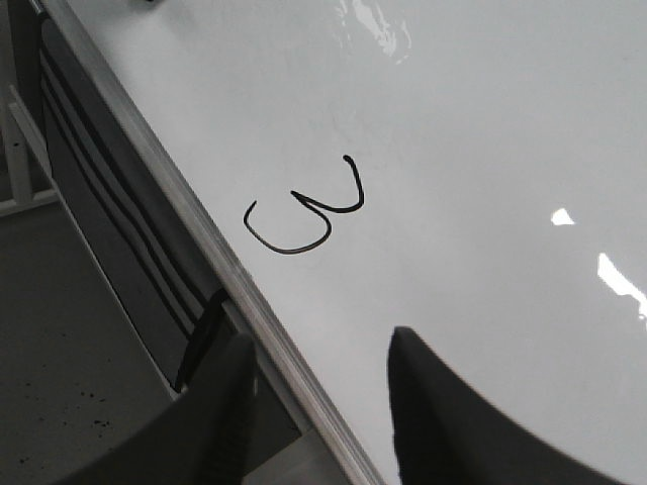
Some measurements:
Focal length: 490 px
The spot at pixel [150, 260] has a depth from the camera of 0.540m.
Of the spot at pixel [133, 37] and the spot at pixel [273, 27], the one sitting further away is the spot at pixel [133, 37].
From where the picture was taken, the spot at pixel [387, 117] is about 0.295m away.
